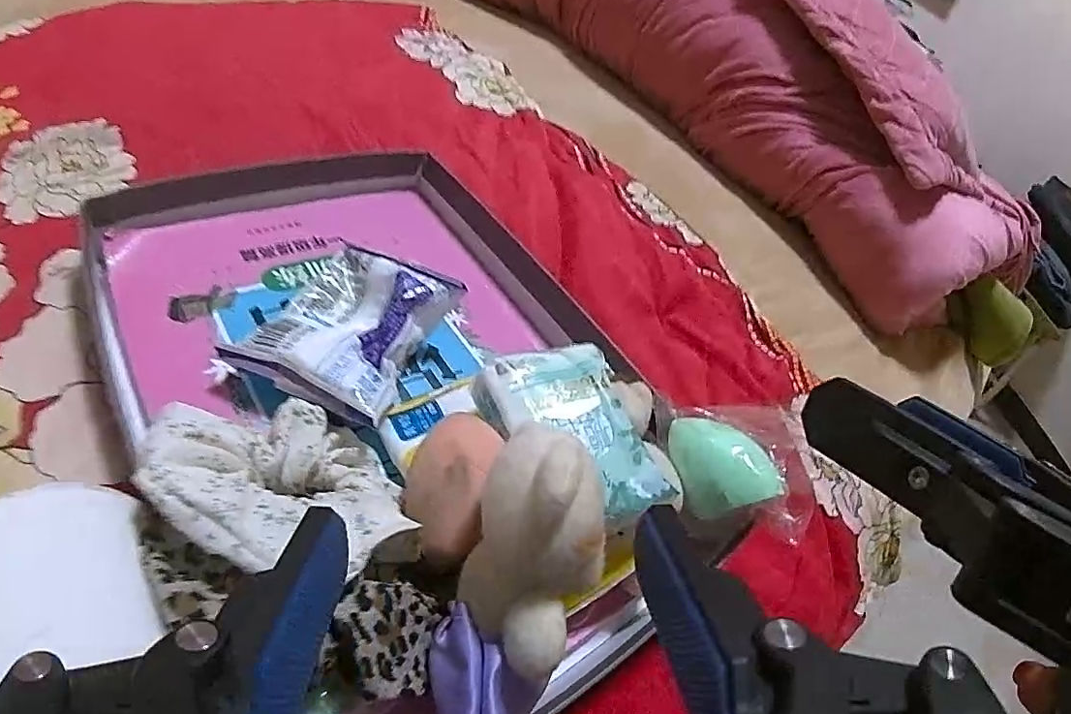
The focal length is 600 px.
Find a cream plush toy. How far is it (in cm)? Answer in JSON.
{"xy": [536, 554], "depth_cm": 14.8}
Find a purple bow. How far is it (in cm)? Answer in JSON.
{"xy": [477, 689], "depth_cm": 14.6}
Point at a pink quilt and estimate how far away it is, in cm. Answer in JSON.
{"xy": [724, 15], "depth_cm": 58.0}
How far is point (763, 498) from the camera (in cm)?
22.4
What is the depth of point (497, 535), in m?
0.156
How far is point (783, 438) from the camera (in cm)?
24.5
